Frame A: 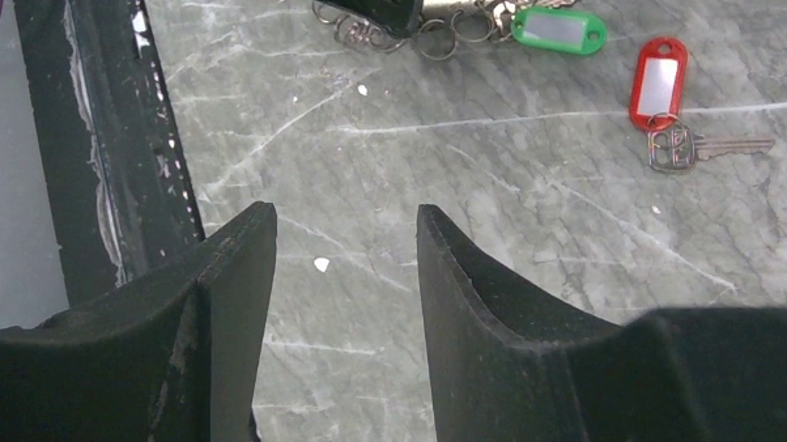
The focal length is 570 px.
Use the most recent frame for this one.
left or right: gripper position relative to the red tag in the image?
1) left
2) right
1
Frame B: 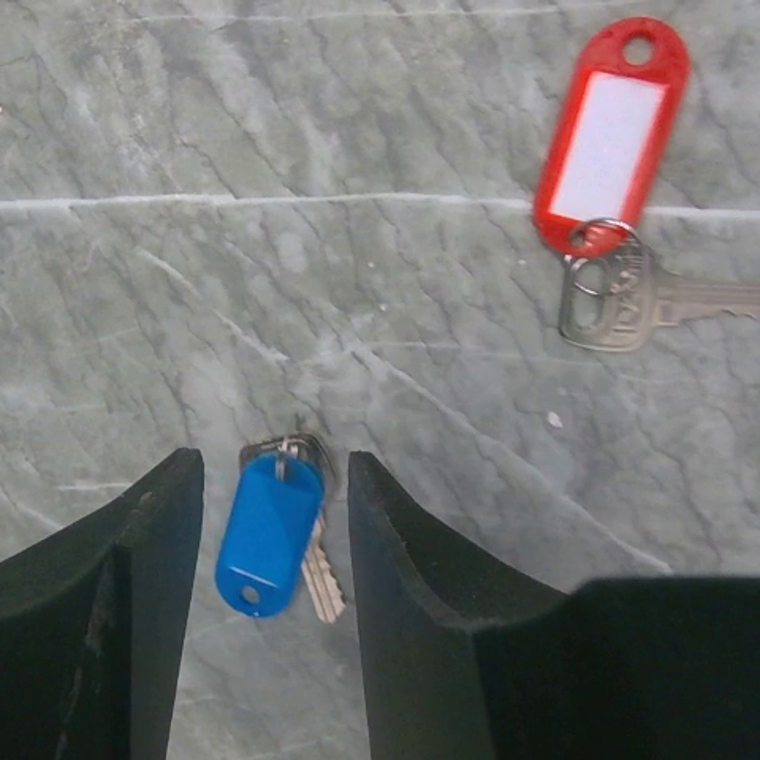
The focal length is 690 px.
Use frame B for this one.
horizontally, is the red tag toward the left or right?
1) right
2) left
1
